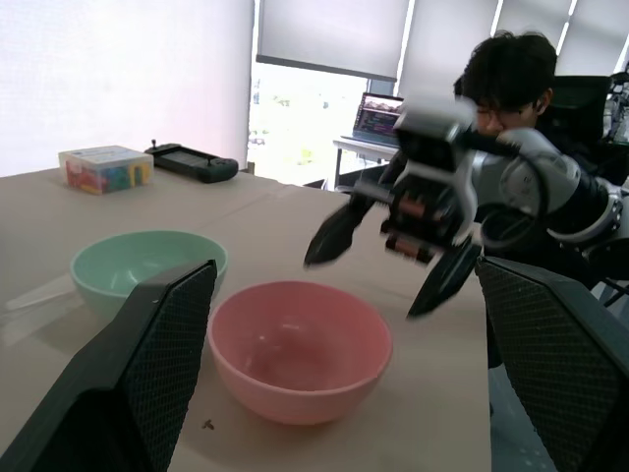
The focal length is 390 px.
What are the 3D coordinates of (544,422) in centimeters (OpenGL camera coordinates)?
(4.4, -3.5, -7.3)

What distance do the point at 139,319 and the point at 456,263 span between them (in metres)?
0.235

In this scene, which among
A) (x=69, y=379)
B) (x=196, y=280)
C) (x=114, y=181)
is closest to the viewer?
(x=69, y=379)

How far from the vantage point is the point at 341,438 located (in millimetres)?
256

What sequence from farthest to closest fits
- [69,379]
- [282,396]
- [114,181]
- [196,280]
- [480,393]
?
[114,181]
[480,393]
[282,396]
[196,280]
[69,379]

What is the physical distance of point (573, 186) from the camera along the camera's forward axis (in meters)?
0.329

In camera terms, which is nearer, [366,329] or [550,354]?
[550,354]

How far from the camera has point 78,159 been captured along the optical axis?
0.660 meters

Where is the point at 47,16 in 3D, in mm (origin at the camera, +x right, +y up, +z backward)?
(-590, 494, -840)

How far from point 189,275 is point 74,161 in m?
0.715

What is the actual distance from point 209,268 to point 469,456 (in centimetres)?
24.8

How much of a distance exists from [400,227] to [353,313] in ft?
0.274

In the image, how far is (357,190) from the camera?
310 millimetres

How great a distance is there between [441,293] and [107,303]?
255 mm

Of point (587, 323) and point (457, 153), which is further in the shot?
point (457, 153)

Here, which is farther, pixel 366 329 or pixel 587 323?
pixel 366 329

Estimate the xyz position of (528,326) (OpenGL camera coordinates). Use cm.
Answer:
(4.4, -1.8, -7.9)

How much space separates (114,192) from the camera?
676 millimetres

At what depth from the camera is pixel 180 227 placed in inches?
21.86

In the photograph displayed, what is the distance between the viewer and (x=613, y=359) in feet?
0.192

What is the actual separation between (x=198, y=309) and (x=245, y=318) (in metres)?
0.242

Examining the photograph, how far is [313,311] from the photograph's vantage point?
34.4 centimetres

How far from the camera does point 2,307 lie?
1.150 feet
